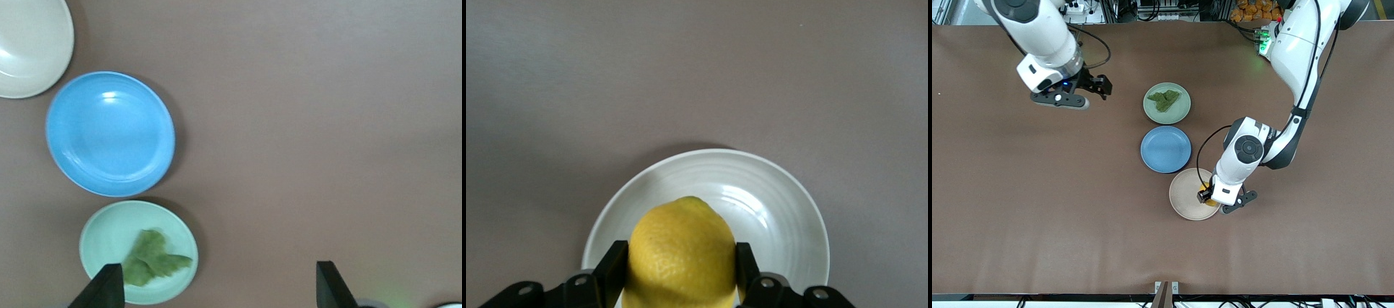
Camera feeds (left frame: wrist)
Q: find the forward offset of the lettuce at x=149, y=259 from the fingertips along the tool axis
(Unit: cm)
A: 37.4 centimetres
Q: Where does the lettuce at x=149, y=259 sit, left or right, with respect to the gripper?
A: left
